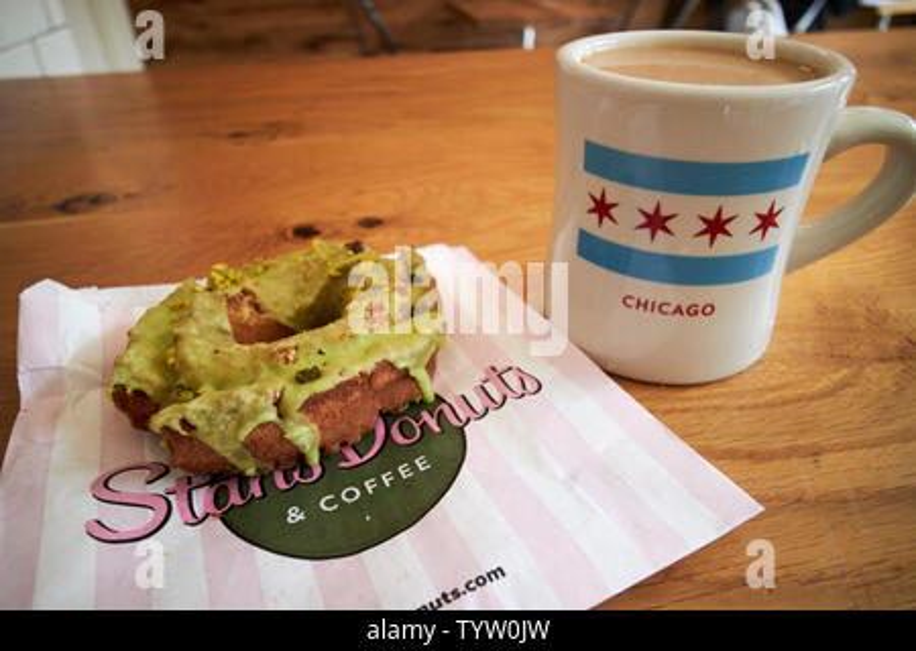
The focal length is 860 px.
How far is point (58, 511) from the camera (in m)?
0.224
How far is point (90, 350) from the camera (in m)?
0.273
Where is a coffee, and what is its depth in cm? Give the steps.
Position in the image: (699, 66)
Edge pixels: (583, 57), (821, 74)
Apparent size = √((821 − 583)² + (74 − 57)²) = 239 px
Physical size ≈ 7.0 cm
Distance from the camera = focal length × physical size ÷ apparent size = 860 × 7.0 ÷ 239 = 25.2 cm
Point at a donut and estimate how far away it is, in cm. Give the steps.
Position in the image: (279, 359)
Edge pixels: (121, 407), (434, 310)
Apparent size = √((434 − 121)² + (407 − 310)²) = 328 px
Physical size ≈ 9.2 cm
Distance from the camera = focal length × physical size ÷ apparent size = 860 × 9.2 ÷ 328 = 24.1 cm
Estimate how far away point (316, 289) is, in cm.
27.4
